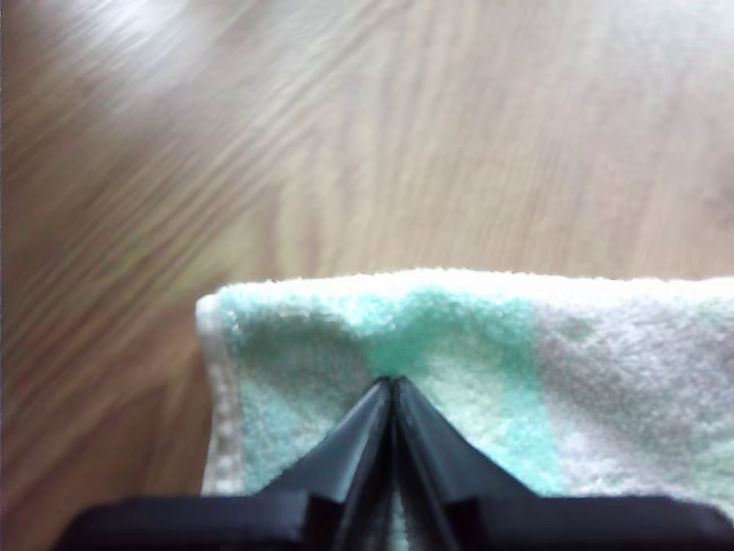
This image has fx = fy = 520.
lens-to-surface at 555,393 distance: 14.1 cm.
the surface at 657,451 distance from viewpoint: 13.7 cm.
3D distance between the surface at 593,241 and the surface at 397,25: 11.2 cm.
